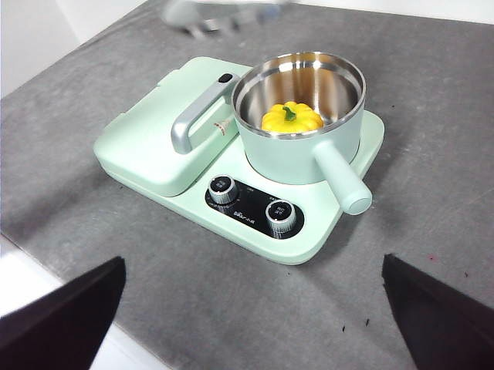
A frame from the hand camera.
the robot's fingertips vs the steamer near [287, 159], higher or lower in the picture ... lower
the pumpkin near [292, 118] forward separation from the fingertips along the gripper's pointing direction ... 294 mm
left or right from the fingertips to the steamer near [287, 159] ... right
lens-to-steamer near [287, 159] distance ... 398 mm
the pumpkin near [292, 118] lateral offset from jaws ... right by 45 mm
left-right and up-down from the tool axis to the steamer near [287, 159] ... right by 39 mm and down by 45 mm
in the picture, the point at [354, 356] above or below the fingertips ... below
